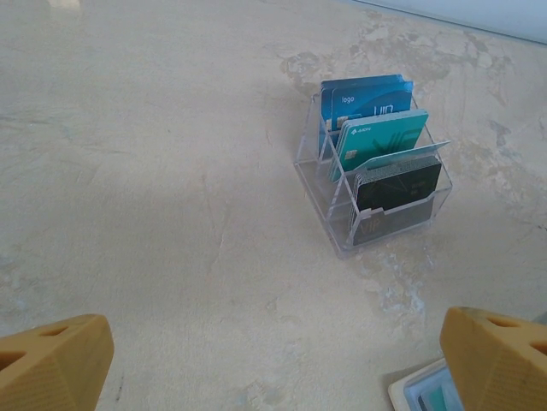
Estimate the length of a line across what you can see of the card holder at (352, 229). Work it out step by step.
Actual size ≈ 14.5 cm
Opposite edges: (295, 166), (439, 208)
Size in the image = √((439 - 295)² + (208 - 166)²) = 150 px
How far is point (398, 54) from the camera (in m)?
0.43
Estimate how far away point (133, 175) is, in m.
0.26
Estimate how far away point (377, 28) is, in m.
0.45
